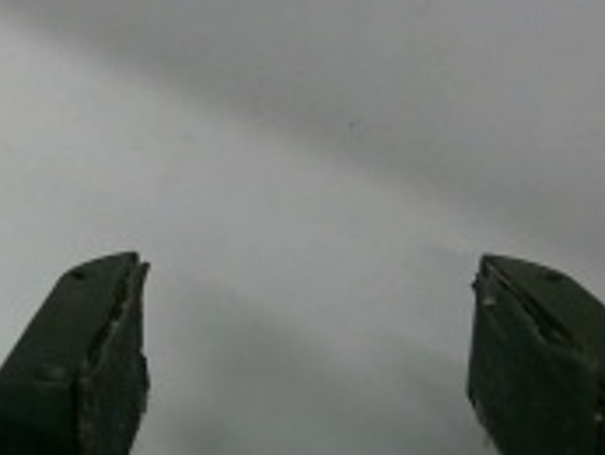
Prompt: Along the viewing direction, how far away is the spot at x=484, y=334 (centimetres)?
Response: Roughly 9.5 cm

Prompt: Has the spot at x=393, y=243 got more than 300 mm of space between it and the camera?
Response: No

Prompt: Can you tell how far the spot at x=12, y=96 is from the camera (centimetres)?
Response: Roughly 14.5 cm

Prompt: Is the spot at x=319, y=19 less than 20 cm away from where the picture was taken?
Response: Yes

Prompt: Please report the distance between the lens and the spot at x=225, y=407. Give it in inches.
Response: Roughly 4.6 in

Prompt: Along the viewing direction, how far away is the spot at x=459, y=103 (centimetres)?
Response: Roughly 13.9 cm

